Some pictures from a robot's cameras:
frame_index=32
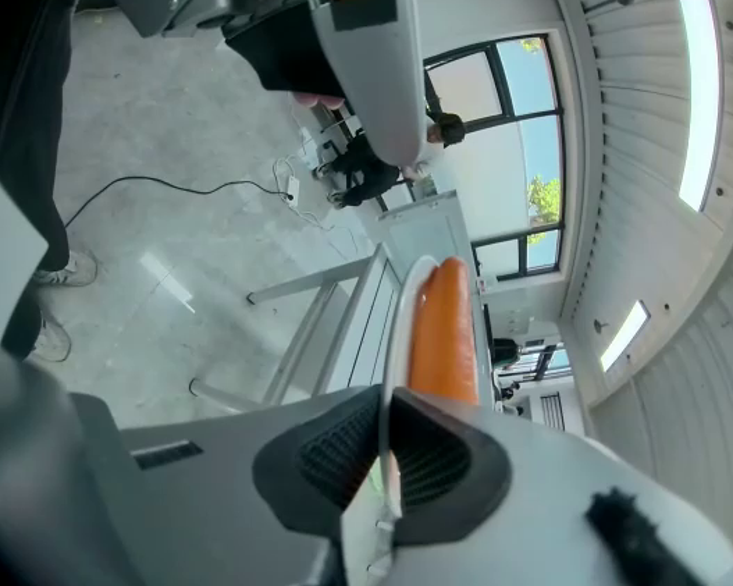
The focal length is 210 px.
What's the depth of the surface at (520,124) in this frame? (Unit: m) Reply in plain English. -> The estimated depth of the surface at (520,124) from the camera is 1.64 m.
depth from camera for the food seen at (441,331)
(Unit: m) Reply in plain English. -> Along the camera's viewing axis, the food seen at (441,331) is 0.12 m out.
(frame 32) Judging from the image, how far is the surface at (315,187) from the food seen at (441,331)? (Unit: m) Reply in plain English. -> Measured in 3D, the distance from the surface at (315,187) to the food seen at (441,331) is 1.76 m.
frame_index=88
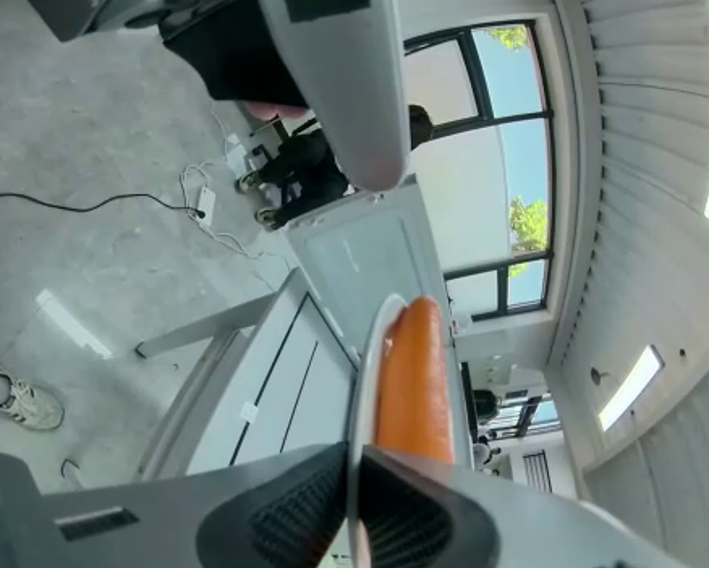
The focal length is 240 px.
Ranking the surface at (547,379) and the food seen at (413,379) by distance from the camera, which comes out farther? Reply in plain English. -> From the camera's viewpoint, the farther of the surface at (547,379) and the food seen at (413,379) is the surface at (547,379).
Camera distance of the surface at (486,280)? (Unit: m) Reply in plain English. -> Along the camera's viewing axis, the surface at (486,280) is 3.10 m out.
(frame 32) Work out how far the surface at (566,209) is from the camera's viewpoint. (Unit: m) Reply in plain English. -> The distance between the lens and the surface at (566,209) is 2.12 m.
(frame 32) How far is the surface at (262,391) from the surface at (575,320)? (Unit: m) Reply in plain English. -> The distance of the surface at (262,391) from the surface at (575,320) is about 4.92 m.
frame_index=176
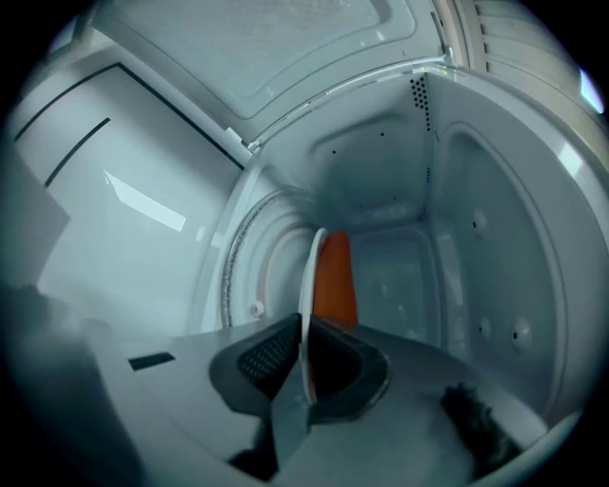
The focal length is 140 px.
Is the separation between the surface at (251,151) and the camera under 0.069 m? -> no
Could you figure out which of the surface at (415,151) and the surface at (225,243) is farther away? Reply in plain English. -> In this photo, of the surface at (415,151) and the surface at (225,243), the more distant one is the surface at (415,151).
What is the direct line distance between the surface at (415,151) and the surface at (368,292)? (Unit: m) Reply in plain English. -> The 3D distance between the surface at (415,151) and the surface at (368,292) comes to 0.27 m.
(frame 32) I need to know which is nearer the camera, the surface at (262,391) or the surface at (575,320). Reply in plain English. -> Weighing the surface at (262,391) against the surface at (575,320) for camera distance, the nearer is the surface at (262,391).
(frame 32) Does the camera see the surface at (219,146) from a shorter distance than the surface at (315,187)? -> yes
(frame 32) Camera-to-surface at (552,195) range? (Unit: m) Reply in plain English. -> From the lens, the surface at (552,195) is about 2.10 m away.
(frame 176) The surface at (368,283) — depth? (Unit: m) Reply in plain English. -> The surface at (368,283) appears at a camera distance of 0.30 m.
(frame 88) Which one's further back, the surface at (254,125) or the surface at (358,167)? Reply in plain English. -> Between the surface at (254,125) and the surface at (358,167), the object deeper in the scene is the surface at (254,125).
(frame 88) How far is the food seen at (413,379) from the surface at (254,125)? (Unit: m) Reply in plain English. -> The food seen at (413,379) and the surface at (254,125) sit about 2.33 m from each other.
